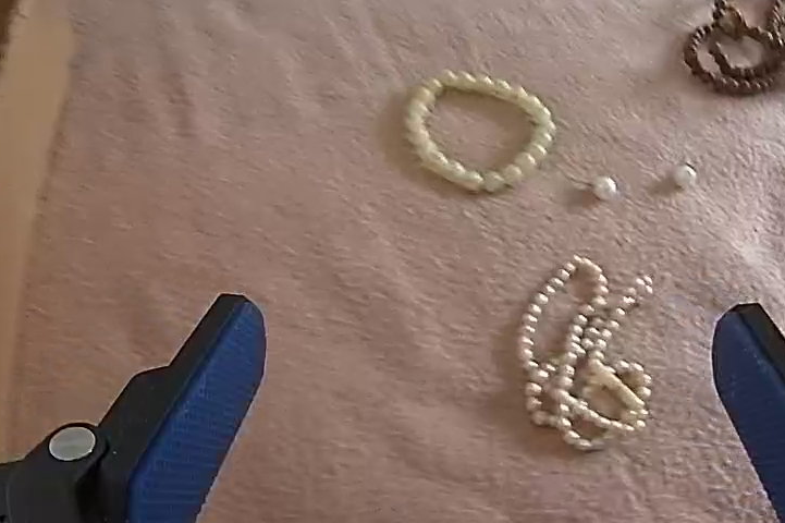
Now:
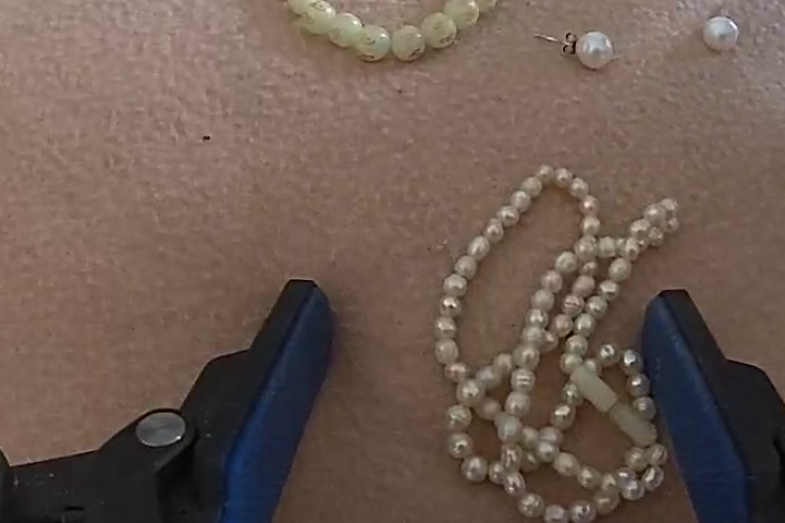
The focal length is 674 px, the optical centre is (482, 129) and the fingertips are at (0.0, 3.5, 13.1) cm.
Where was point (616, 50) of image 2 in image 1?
[618, 188]
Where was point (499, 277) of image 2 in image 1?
[551, 317]
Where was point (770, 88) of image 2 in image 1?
[715, 211]
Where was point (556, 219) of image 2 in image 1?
[582, 286]
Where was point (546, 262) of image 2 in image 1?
[577, 309]
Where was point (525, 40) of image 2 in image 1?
[562, 181]
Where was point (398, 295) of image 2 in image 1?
[497, 324]
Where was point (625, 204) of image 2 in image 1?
[622, 279]
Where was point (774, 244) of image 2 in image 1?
[711, 305]
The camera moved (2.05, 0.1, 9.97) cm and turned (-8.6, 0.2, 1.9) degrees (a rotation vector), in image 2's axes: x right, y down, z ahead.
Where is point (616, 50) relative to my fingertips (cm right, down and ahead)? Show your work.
In image 1: (618, 188)
Lens distortion: too large to triangulate
Estimated depth ~ 15.8 cm
Right of the camera = (x - centre x) * depth / focal length = (616 - 482) * 15.8 / 674 = 3.1 cm
Down from the camera = (y - centre y) * depth / focal length = (50 - 129) * 15.8 / 674 = -1.9 cm
Offset = (right, down, depth) - fingertips = (3.1, -1.9, 15.8) - (0.0, 3.5, 13.1) = (3.1, -5.4, 2.7) cm
Is that point where the fingertips would close? no
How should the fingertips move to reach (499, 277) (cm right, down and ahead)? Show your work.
In image 1: (551, 317)
Lens distortion: too large to triangulate
Estimated depth ~ 12.2 cm
Right of the camera = (x - centre x) * depth / focal length = (499 - 482) * 12.2 / 674 = 0.3 cm
Down from the camera = (y - centre y) * depth / focal length = (277 - 129) * 12.2 / 674 = 2.7 cm
Offset = (right, down, depth) - fingertips = (0.3, 2.7, 12.2) - (0.0, 3.5, 13.1) = (0.3, -0.8, -0.9) cm
Is that point where the fingertips would close? yes
